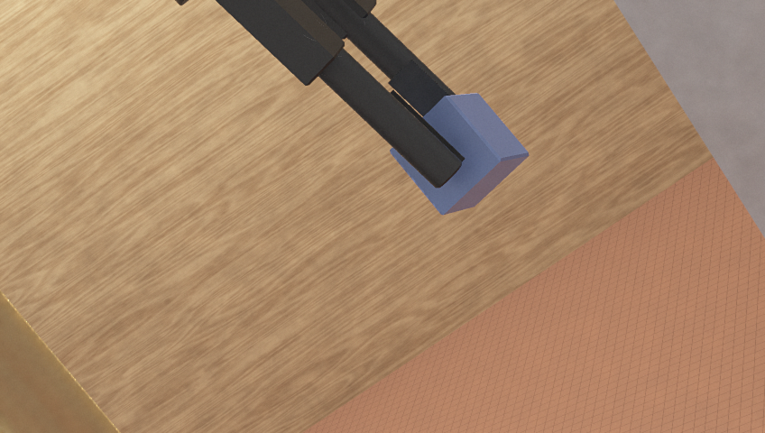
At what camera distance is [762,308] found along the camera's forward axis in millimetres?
3095

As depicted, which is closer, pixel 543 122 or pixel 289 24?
pixel 289 24

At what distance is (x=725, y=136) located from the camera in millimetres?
2270

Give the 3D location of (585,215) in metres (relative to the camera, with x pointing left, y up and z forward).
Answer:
(-0.460, 0.003, 3.765)

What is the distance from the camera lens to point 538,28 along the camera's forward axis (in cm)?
361.5

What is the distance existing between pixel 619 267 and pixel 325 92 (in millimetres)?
738

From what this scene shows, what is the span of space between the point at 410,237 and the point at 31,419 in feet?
8.396

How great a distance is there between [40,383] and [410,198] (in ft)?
8.319

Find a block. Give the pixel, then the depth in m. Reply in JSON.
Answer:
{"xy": [477, 148], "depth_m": 0.702}

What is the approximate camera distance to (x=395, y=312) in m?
3.789

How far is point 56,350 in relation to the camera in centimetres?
372.8

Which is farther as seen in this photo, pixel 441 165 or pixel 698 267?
pixel 698 267

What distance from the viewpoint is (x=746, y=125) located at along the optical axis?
7.398 feet

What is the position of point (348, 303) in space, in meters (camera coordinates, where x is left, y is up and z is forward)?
(0.077, -0.197, 3.769)

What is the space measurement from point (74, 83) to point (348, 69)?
2938 millimetres

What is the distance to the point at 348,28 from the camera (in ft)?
2.428

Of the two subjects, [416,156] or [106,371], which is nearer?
[416,156]

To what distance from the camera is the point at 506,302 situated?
148.69 inches
